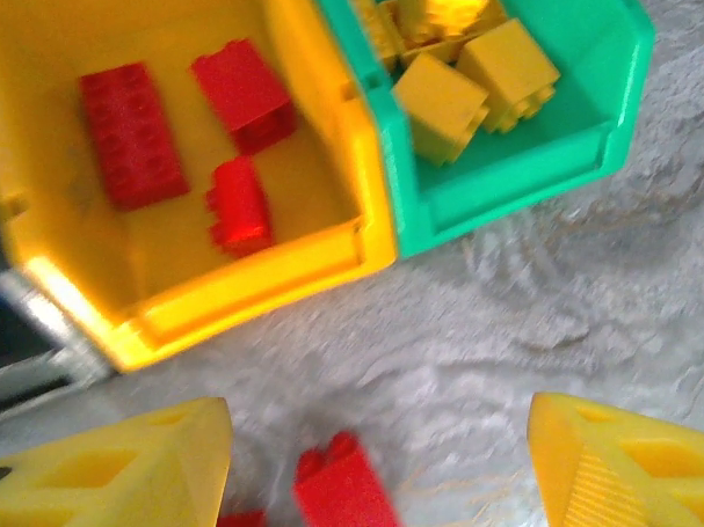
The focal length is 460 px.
Compared with the right side of the image, does the left side show less or more of the yellow bin seen at (142, 277)?
more

Which way should a virtual pan shift the view, right or left, so that the yellow-orange brick seen at (502, 58) drifts toward the centre?
right

Suppose the yellow bin seen at (142, 277) gets nudged to the left in the picture; would it end up more centred?
no

